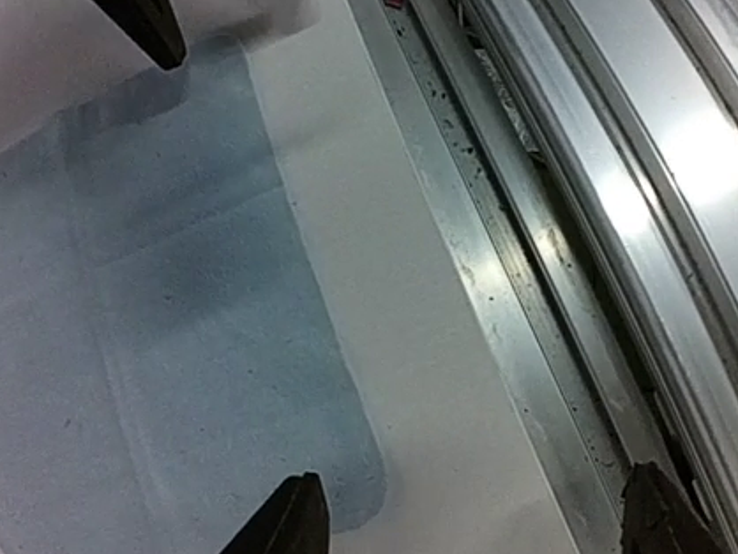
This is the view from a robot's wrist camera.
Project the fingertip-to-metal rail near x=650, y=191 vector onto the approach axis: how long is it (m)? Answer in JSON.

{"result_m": 0.061}

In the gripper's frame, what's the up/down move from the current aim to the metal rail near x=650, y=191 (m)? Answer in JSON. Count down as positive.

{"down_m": -0.031}

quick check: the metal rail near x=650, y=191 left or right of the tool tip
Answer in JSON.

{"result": "right"}

